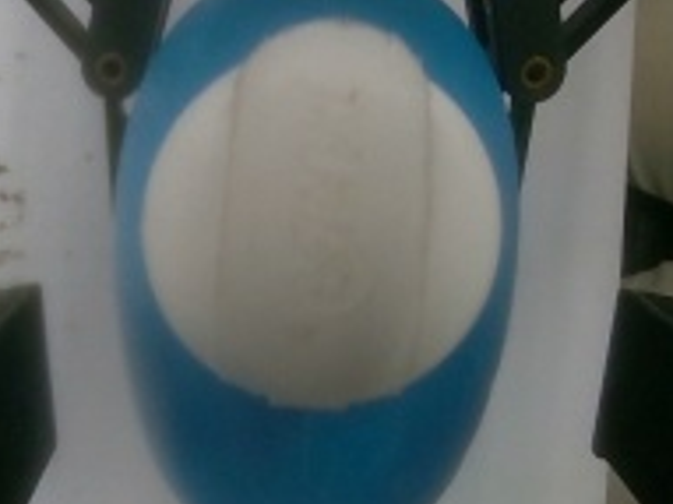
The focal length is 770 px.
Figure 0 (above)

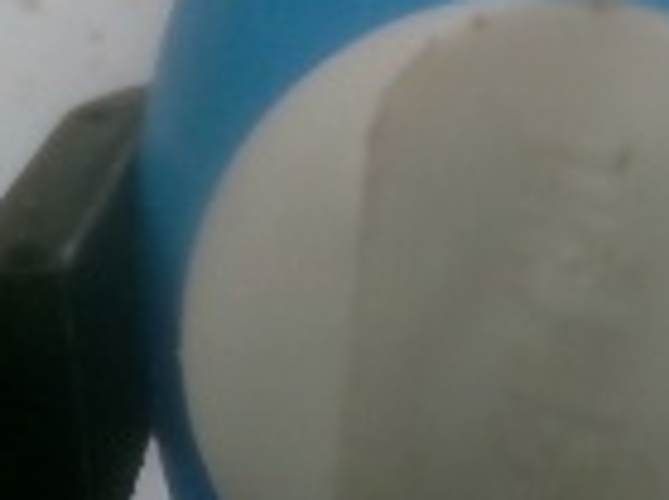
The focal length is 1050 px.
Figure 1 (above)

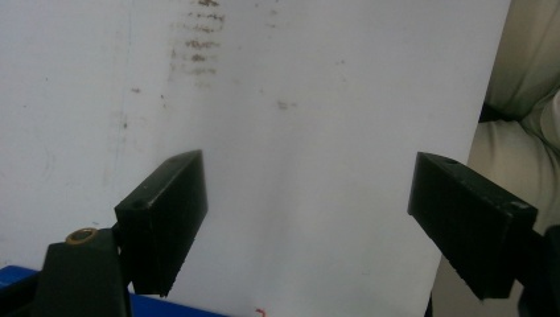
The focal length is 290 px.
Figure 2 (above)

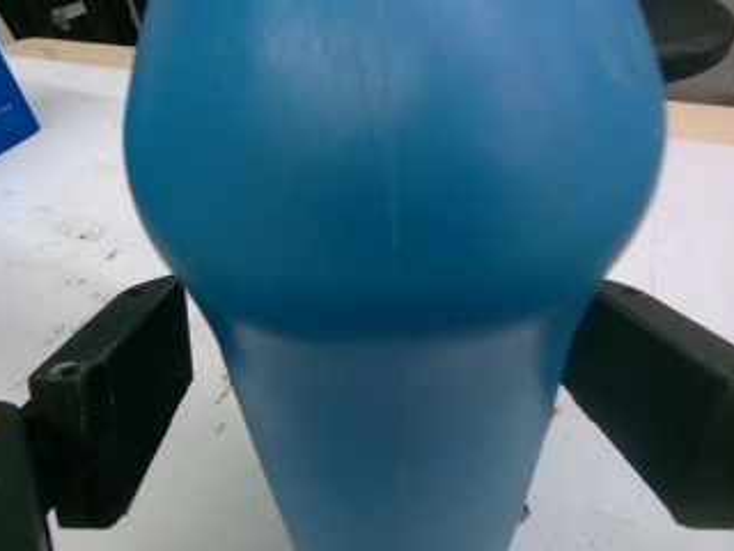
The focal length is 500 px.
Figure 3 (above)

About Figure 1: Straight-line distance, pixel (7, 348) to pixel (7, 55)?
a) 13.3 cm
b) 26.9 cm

b)

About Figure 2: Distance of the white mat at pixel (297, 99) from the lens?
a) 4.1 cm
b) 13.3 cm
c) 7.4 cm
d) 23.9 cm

d)

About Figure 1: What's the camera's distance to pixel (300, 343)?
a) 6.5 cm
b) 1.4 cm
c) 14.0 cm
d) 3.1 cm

a)

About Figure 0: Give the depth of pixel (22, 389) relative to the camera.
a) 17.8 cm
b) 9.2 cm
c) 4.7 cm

b)

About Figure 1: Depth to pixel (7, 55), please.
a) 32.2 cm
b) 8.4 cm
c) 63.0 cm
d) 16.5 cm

a)

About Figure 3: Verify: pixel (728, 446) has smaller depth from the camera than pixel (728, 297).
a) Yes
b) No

a)

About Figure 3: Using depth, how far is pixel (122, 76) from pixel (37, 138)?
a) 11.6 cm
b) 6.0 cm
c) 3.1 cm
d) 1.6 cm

a)

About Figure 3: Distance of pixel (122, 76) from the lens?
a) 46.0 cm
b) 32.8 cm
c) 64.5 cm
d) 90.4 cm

a)

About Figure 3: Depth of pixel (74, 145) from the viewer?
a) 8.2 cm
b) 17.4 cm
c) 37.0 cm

c)

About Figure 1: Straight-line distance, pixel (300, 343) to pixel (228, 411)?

0.7 cm.

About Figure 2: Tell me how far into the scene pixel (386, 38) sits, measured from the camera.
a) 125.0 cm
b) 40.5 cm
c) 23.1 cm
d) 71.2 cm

c)

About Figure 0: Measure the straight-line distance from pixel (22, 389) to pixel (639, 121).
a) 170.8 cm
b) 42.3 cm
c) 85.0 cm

b)

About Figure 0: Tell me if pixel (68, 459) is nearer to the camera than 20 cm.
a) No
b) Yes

a)

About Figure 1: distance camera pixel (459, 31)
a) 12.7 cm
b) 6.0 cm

b)

